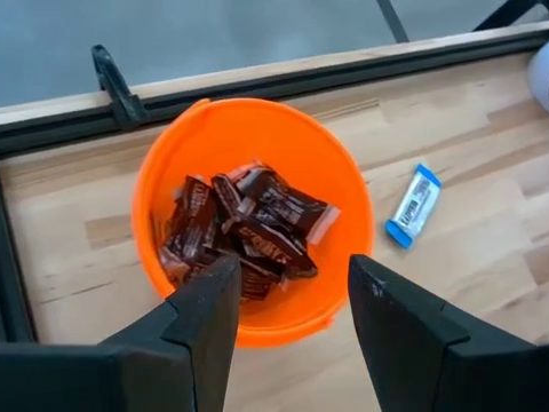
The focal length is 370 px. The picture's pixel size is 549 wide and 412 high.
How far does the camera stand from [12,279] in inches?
10.19

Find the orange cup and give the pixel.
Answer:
(153, 182)

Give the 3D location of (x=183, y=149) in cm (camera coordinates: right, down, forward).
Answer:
(-6.3, -3.9, 25.2)

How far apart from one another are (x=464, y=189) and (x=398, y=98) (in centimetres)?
12.7

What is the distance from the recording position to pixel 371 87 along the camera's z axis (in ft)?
1.392

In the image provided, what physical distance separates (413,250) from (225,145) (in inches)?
8.89

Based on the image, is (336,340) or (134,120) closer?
(134,120)

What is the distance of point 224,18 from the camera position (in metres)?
1.452

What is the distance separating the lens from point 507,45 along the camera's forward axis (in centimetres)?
49.1

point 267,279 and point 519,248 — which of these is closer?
point 267,279

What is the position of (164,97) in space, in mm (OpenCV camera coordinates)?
(-100, -97, 331)

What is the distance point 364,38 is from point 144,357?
1.806m

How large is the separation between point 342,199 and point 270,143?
2.59 inches

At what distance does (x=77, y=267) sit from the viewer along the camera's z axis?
0.944 ft

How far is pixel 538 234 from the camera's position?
43.4 cm

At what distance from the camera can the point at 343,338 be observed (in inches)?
13.12

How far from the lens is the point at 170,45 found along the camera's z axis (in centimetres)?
135.0

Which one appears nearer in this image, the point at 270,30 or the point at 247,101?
the point at 247,101
